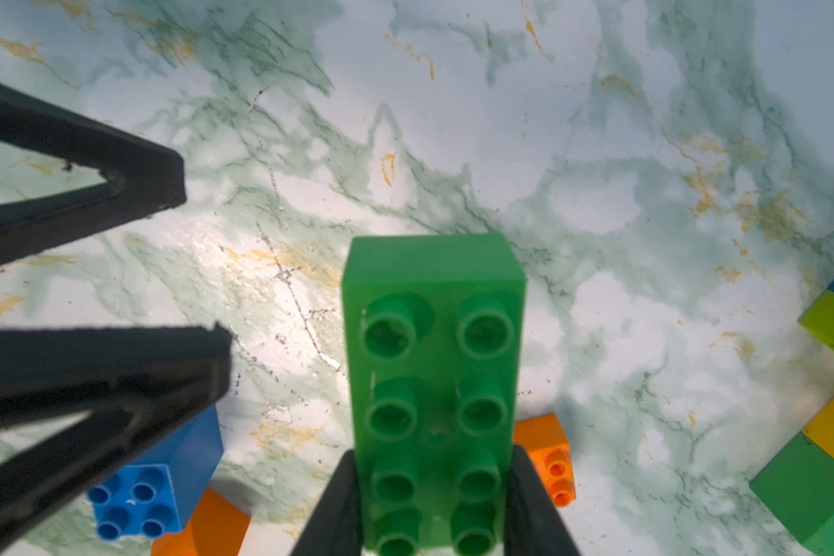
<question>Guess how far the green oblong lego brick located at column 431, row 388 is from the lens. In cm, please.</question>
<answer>7.6 centimeters</answer>
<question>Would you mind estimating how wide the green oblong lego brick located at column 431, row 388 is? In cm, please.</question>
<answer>3.0 centimeters</answer>
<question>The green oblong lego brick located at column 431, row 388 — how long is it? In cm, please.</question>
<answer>6.3 centimeters</answer>
